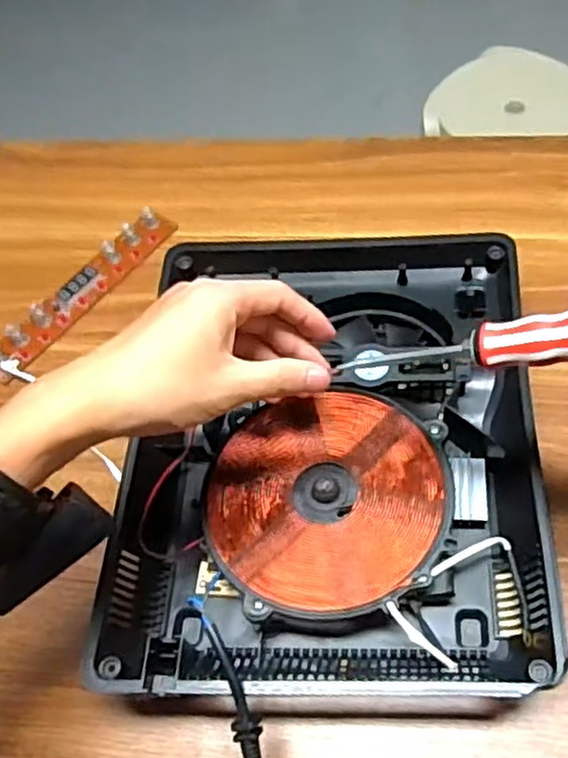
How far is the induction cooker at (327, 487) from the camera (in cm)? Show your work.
Endpoints: (84, 654), (567, 654)
Physical size ~ 34.0 cm
Size in pixels = 567 - 84 = 483 px
Focal length ~ 720 px
Distance from the camera = focal length * physical size / size in pixels = 720 * 34.0 / 483 = 50.7 cm
